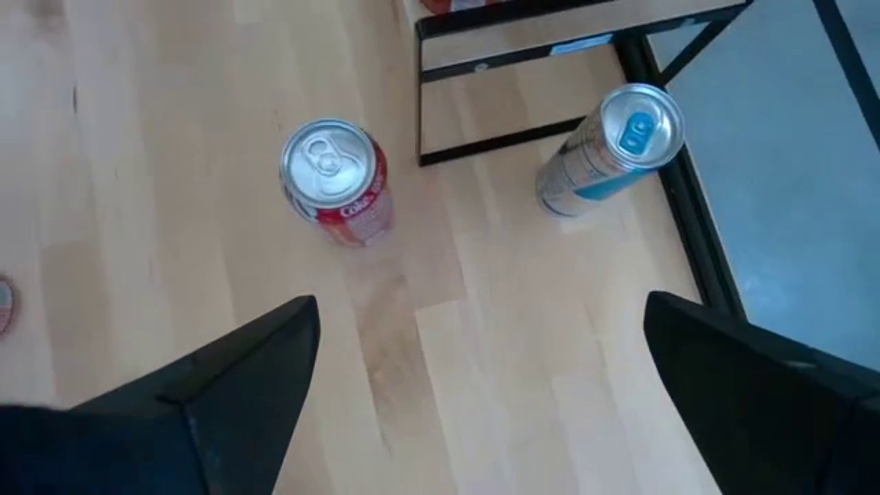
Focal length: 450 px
Tapping the silver can at column 615, row 146 on its left side as the camera sees it: will that move the silver can at column 615, row 146 away from the red can at column 334, row 175? Answer in JSON.
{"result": "yes"}
If the wrist rolled 180 degrees so the camera is upside down, would the silver can at column 615, row 146 show up to the left or right of the red can at column 334, row 175? Answer in JSON.
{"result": "left"}
